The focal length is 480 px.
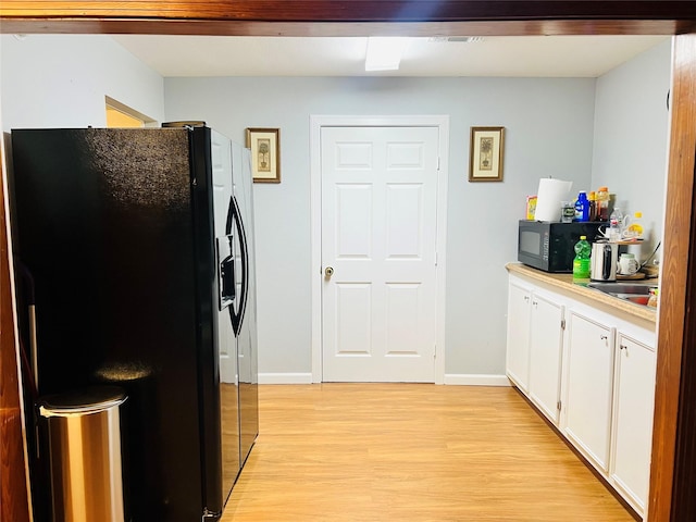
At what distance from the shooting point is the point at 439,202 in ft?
12.1

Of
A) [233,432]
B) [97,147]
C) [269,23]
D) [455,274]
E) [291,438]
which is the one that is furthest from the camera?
[455,274]

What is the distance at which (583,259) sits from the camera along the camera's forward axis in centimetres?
287

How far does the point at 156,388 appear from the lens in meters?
1.98

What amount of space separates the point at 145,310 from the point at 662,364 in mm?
1861

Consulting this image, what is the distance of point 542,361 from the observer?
3.05 meters

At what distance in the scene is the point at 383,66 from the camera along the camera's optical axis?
3.16m

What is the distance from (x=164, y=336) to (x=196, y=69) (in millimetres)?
2201

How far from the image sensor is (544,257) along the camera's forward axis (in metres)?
3.19

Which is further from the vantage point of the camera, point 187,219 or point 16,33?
point 187,219

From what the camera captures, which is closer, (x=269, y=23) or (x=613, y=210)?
(x=269, y=23)

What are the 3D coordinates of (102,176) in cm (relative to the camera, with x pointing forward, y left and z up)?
(190, 97, 33)

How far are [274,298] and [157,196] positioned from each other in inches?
76.0

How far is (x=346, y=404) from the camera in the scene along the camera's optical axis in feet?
11.2

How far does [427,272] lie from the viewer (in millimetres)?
3746

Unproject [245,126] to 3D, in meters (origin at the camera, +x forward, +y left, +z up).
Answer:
(3.62, 0.78, 1.01)

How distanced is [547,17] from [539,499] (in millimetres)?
2096

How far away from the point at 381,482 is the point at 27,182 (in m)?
2.10

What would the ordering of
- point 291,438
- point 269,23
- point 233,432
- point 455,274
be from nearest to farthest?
point 269,23 → point 233,432 → point 291,438 → point 455,274

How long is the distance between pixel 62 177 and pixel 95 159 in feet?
0.48

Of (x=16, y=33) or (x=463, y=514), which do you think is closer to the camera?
(x=16, y=33)

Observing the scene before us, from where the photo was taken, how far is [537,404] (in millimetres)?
3119

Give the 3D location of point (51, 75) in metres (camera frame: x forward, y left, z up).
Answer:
(2.16, 1.33, 0.83)
